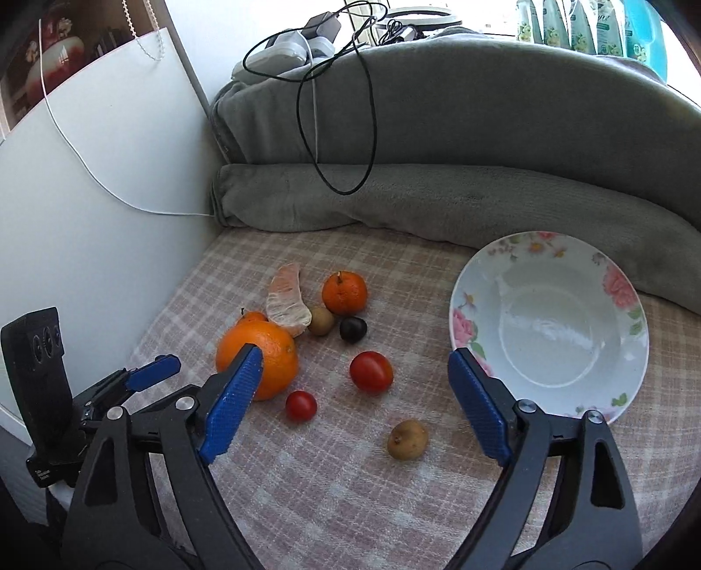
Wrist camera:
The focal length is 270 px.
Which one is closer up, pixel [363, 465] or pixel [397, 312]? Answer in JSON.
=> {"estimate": "pixel [363, 465]"}
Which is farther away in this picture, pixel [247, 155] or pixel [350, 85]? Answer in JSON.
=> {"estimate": "pixel [247, 155]"}
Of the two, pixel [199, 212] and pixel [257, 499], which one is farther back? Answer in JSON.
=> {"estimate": "pixel [199, 212]"}
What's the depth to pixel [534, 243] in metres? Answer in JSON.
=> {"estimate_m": 0.204}
